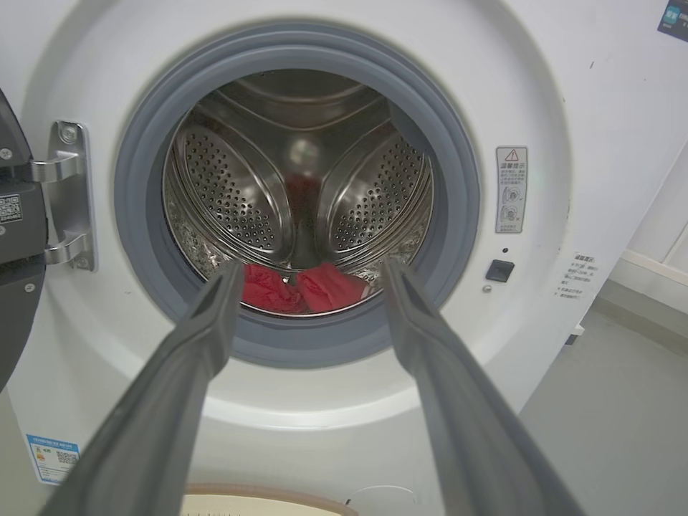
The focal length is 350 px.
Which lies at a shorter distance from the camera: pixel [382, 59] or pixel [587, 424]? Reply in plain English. pixel [382, 59]
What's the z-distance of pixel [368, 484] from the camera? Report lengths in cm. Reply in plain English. 50.5 centimetres, roughly.
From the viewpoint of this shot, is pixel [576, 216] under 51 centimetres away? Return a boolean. True
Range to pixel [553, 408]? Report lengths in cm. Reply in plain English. It's about 94.8 centimetres away.
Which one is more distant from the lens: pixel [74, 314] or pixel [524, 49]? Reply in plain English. Pixel [74, 314].
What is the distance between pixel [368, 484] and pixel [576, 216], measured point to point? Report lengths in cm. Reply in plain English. Approximately 43.8 centimetres.
